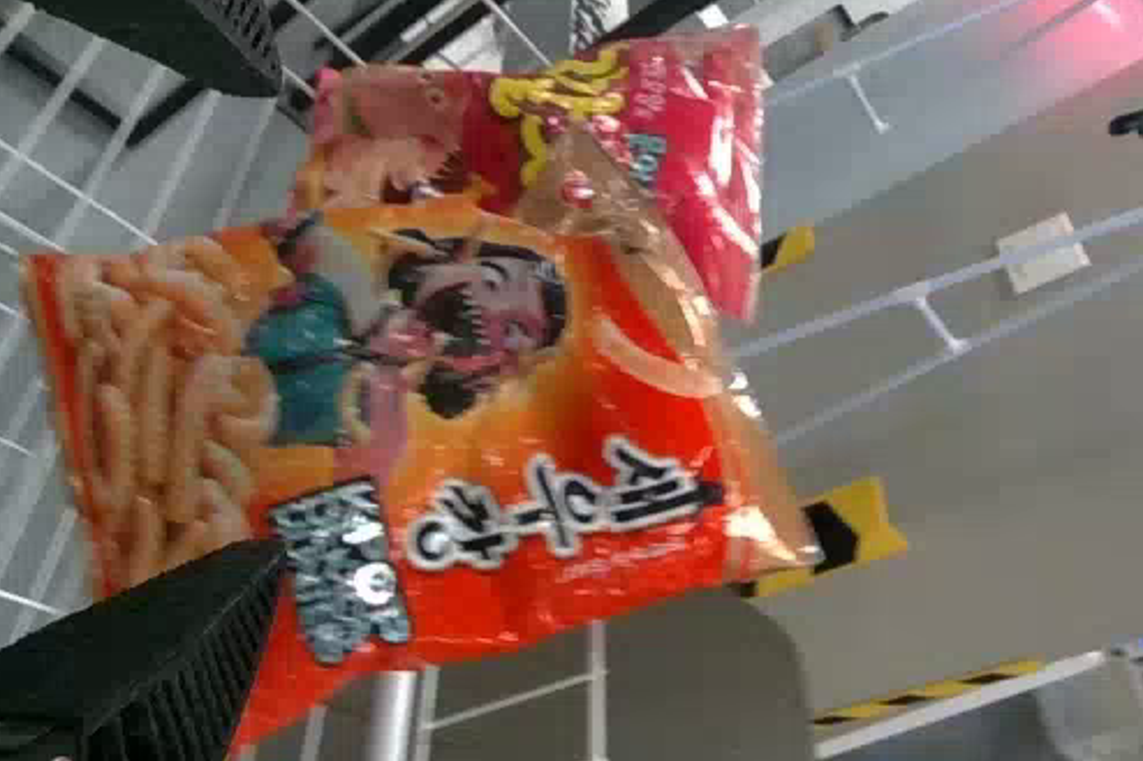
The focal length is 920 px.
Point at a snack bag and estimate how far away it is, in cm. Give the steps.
Pixel: (672, 105)
Edges: (324, 71), (760, 176)
Apparent span = √((760 - 324)² + (176 - 71)²) = 448 px
Actual span ≈ 19.2 cm
Depth = focal length · actual span / apparent span = 920 · 19.2 / 448 = 39.4 cm
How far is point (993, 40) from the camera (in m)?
1.646
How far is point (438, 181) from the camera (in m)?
0.384
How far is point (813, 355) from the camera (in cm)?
171.5
